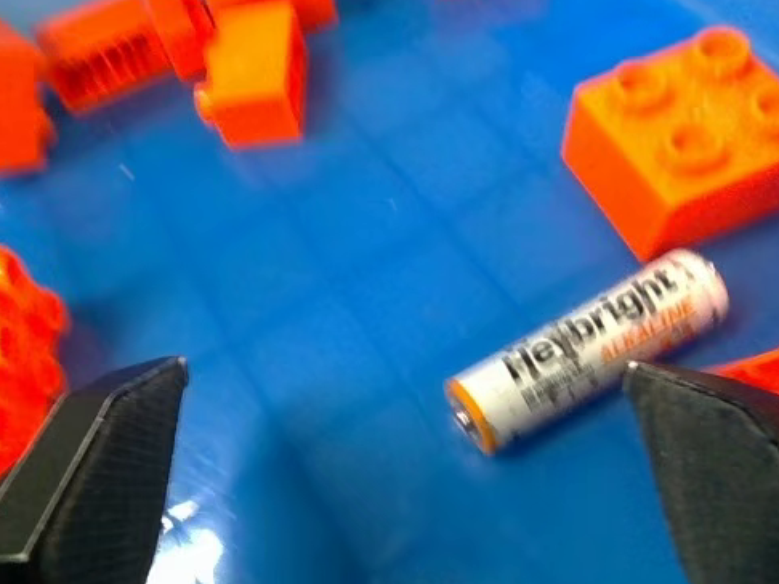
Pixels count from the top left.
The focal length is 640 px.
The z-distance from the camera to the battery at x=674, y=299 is 11.1 cm.
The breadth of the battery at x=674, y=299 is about 1.4 cm.
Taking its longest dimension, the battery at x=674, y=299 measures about 5.3 cm.
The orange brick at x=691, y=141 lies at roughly 11.6 cm from the camera.
